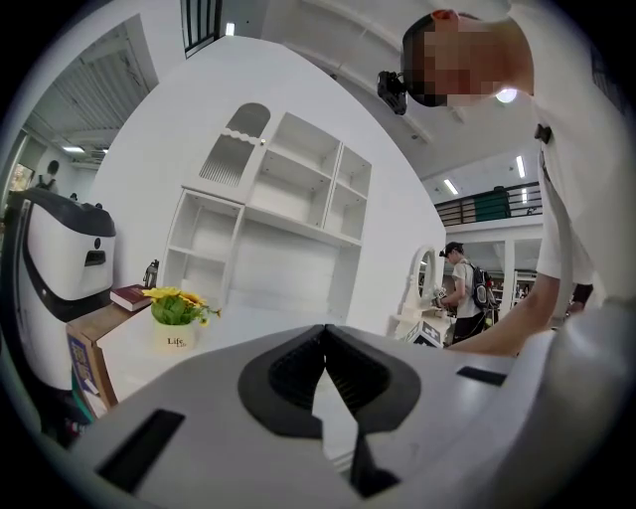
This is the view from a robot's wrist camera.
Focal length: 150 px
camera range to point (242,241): 0.860 meters.
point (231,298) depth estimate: 0.776 meters.
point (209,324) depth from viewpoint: 0.466 meters.
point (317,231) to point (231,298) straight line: 0.636 meters.
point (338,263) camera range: 1.094 meters.
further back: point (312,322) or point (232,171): Point (312,322).
